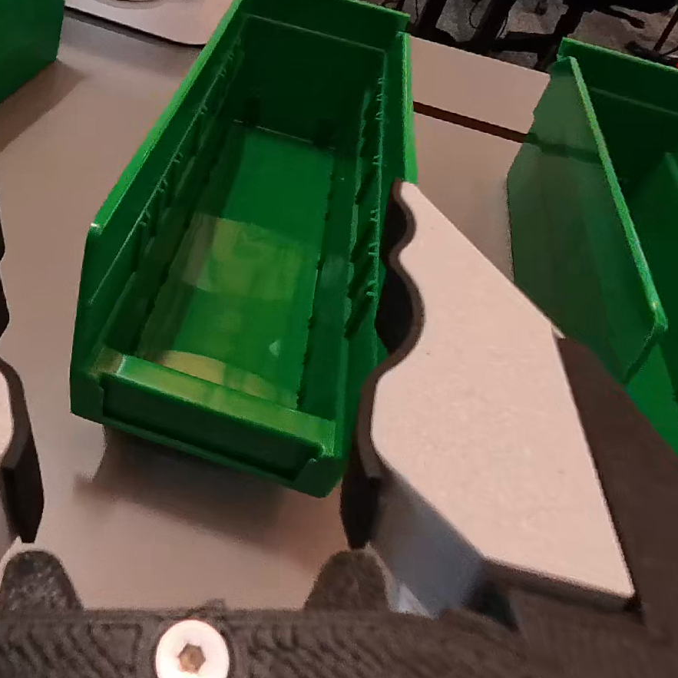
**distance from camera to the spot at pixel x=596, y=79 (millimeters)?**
440 millimeters.

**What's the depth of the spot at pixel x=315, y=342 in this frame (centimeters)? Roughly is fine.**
29 centimeters.

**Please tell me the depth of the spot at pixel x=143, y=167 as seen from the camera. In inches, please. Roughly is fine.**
8 inches.

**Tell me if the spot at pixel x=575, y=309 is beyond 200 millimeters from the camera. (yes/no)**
Yes.

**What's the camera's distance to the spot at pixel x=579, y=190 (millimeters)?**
331 millimeters.

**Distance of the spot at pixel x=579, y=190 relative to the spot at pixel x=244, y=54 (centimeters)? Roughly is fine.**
22 centimeters.

